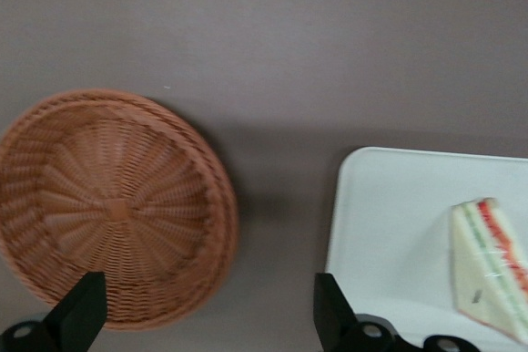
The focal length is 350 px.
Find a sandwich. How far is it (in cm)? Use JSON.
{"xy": [492, 264], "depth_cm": 37.8}
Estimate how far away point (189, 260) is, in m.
0.444
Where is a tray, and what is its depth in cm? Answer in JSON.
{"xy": [382, 259], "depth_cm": 44.2}
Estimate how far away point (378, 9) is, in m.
0.377
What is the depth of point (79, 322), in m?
0.123
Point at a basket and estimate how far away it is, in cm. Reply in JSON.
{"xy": [108, 205], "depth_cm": 44.2}
